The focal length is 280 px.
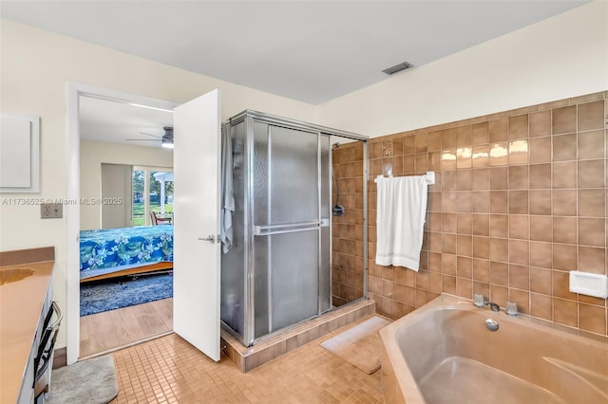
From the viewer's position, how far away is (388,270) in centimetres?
281

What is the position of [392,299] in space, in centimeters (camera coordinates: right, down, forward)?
(89, 97, 277)

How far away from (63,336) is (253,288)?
1.44 meters

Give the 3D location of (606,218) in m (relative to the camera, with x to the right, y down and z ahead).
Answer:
(1.82, 0.10, 1.66)

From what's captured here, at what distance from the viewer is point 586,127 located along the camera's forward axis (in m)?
1.73

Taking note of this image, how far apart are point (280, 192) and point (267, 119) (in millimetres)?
614

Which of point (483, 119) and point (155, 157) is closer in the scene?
point (483, 119)

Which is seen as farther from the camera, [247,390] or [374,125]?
[374,125]

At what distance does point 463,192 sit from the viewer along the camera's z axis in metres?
2.28

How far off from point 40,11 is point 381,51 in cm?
241

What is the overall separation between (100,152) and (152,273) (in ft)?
9.57

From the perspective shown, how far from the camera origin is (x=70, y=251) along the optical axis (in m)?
2.08

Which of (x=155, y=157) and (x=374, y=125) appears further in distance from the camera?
(x=155, y=157)

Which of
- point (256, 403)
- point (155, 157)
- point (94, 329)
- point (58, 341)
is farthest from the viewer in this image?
point (155, 157)

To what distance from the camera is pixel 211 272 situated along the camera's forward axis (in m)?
2.12

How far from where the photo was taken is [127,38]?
2094 millimetres

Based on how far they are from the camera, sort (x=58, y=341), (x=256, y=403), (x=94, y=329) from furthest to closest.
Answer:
1. (x=94, y=329)
2. (x=58, y=341)
3. (x=256, y=403)

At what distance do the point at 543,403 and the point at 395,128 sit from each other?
2287 millimetres

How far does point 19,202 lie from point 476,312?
3.36 metres

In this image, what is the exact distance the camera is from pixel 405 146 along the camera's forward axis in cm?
266

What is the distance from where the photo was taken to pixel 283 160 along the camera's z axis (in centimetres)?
238

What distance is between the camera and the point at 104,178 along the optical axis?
587cm

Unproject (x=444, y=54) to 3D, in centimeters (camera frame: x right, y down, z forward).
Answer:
(118, -125, 234)
